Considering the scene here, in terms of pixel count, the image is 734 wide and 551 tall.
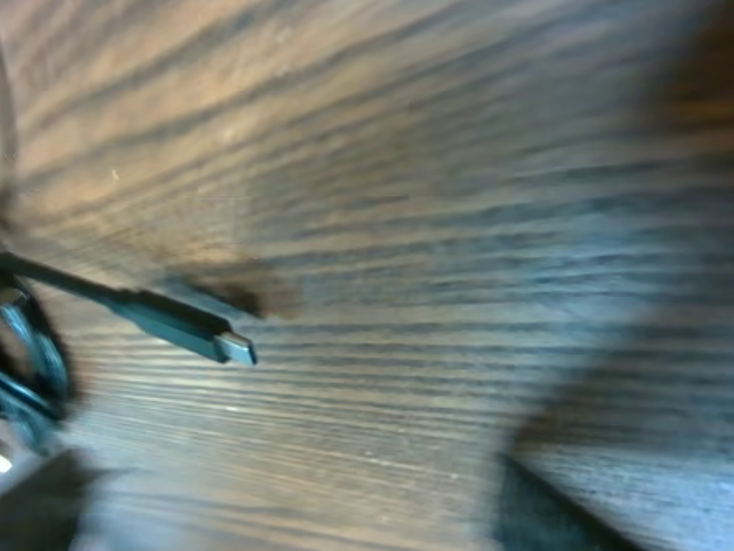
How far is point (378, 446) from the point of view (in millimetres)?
122

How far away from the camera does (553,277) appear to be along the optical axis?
7.5cm

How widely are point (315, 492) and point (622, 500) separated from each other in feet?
0.281

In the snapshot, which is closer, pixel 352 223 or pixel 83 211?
pixel 352 223

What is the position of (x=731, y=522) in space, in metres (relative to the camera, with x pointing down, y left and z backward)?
(0.038, -0.055, -0.089)

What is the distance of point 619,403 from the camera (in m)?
0.083

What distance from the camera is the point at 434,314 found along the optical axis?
89 millimetres

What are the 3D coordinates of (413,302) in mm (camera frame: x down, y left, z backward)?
(4, -7, -89)

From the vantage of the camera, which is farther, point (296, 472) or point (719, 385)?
point (296, 472)

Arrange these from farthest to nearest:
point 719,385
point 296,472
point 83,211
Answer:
point 296,472 > point 83,211 > point 719,385

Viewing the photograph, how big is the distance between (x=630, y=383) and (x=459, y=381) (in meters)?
0.027

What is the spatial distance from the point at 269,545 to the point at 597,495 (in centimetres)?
15.0

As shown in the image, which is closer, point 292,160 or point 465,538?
point 292,160

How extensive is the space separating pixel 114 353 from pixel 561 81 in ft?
0.487

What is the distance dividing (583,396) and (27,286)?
0.516ft

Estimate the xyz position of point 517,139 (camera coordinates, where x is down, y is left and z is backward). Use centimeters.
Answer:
(-1.6, -1.7, -6.5)

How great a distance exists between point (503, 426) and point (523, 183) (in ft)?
0.160

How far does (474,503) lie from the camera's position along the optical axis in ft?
0.389

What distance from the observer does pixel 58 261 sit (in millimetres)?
138

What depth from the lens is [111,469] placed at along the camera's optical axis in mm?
252

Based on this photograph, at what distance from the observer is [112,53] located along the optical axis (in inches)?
3.26

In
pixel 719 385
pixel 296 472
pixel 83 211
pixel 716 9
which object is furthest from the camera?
pixel 296 472

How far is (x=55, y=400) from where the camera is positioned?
0.621 ft
